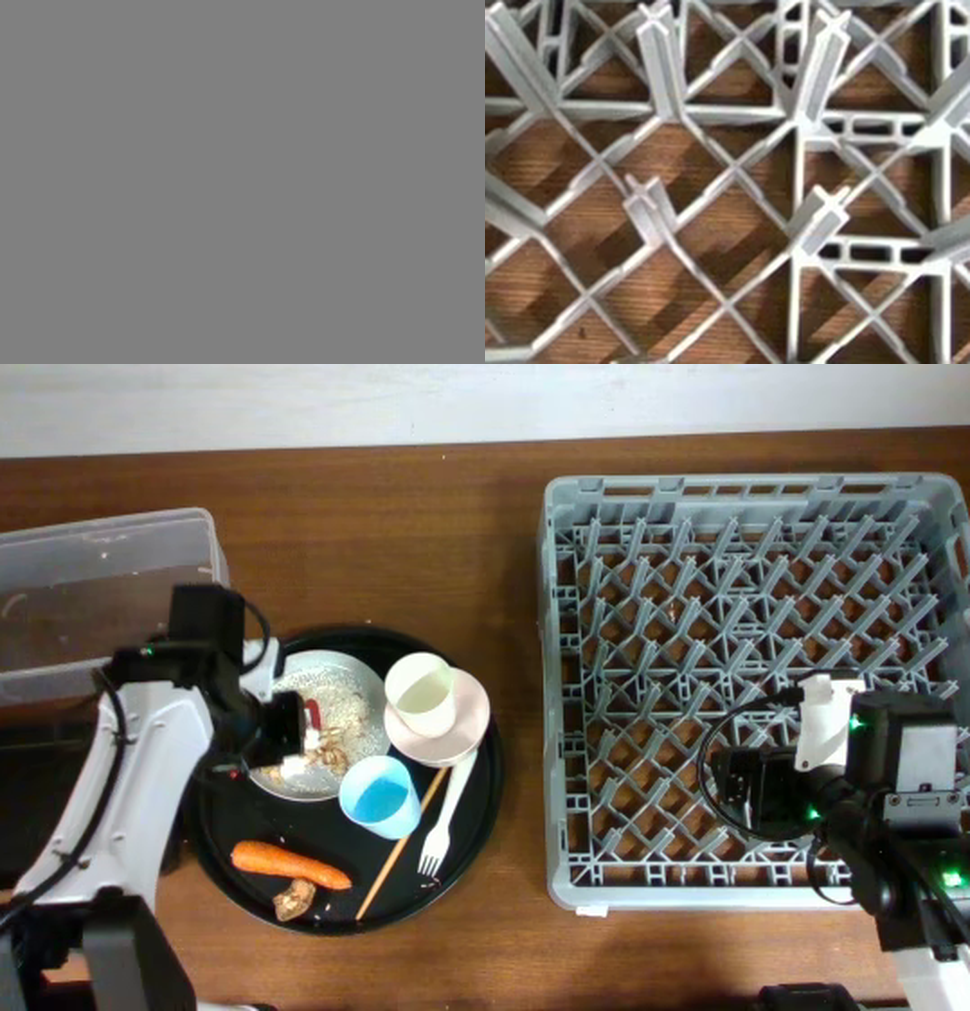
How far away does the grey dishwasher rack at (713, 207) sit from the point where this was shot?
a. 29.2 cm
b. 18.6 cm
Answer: a
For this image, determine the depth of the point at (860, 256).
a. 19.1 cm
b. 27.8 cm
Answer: b
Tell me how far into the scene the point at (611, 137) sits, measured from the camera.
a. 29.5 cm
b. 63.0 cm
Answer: a
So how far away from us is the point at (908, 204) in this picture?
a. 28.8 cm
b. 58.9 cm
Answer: a
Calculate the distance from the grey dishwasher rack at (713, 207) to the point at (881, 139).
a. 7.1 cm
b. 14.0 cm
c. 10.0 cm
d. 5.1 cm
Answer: a
